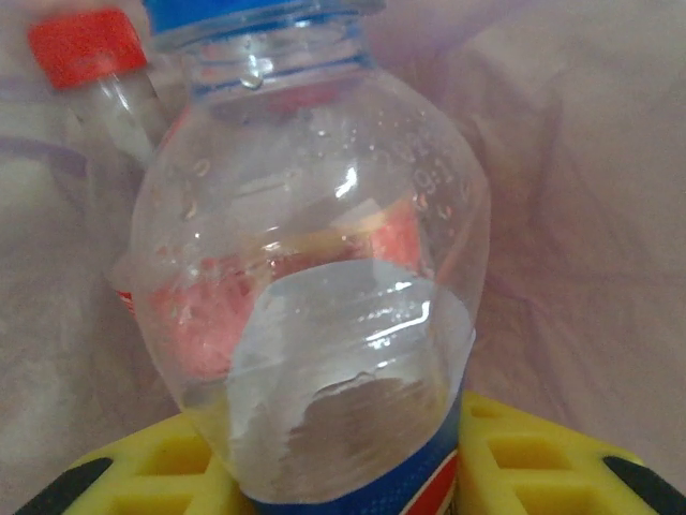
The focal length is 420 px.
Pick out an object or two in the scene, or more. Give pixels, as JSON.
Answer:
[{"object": "pink bag", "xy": [579, 215]}, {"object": "blue-capped bottle", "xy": [323, 269]}]

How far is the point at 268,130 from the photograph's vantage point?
3.95 inches

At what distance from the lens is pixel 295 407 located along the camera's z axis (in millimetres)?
56

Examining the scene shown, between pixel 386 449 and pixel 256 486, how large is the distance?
0.02 metres

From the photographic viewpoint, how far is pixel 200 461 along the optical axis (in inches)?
2.50

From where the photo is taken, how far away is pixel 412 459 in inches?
2.26

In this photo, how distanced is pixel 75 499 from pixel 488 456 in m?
0.06

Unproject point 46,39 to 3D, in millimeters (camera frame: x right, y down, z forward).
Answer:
(-91, -66, 125)

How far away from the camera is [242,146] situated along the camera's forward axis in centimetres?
9.9

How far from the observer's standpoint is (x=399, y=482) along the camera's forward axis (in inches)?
2.17

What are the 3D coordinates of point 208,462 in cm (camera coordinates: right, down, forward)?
(-2.1, 3.1, 6.3)

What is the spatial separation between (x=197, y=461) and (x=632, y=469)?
2.43 inches

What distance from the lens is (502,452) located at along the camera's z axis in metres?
0.06

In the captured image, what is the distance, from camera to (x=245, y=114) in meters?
0.10

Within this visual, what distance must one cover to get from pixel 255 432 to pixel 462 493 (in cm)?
3.0
